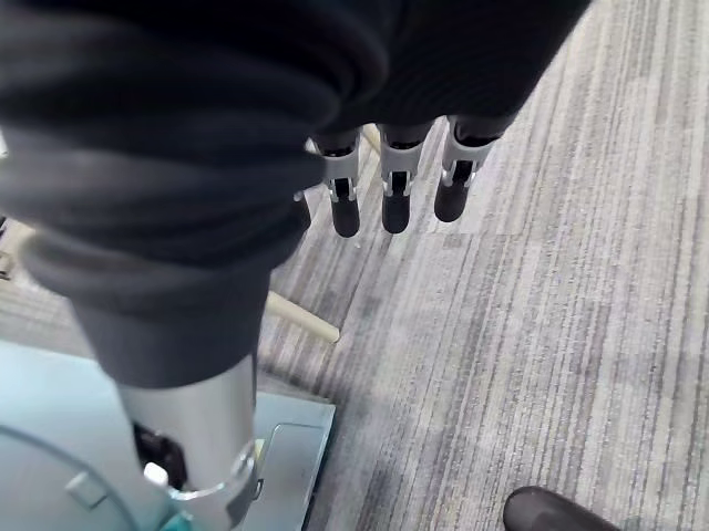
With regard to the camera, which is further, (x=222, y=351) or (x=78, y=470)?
(x=78, y=470)

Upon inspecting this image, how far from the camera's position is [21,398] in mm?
223

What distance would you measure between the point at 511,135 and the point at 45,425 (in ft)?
2.150

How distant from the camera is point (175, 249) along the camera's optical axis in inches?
2.10

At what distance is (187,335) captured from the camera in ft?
0.198

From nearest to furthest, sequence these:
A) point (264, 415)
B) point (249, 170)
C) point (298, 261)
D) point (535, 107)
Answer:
point (249, 170) → point (264, 415) → point (535, 107) → point (298, 261)

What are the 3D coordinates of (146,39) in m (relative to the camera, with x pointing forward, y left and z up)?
(0.040, 0.022, 0.028)

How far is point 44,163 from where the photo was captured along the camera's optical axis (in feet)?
0.151

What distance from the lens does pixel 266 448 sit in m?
0.398

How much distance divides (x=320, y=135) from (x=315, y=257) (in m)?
0.548

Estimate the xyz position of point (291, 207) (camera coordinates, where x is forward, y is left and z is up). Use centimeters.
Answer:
(6.4, 0.8, 1.4)

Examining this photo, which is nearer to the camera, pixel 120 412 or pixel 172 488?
pixel 172 488

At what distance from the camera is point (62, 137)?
44 millimetres

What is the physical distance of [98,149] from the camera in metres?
0.045

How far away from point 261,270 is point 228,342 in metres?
0.015

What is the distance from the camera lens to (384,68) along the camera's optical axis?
0.200 feet

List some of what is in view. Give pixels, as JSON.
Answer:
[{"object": "chair leg", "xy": [301, 316]}]
